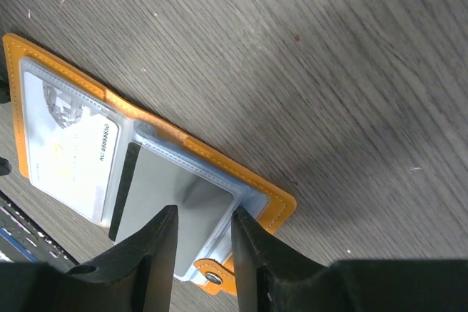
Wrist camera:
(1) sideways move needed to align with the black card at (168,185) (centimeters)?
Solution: That's 1.7 centimeters to the left.
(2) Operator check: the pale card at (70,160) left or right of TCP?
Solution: Left.
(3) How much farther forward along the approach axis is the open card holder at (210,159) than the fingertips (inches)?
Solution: Approximately 0.5 inches.
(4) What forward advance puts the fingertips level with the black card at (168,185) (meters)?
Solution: Something like 0.011 meters.
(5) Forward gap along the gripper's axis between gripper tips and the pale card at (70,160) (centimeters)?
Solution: Approximately 3.5 centimeters.
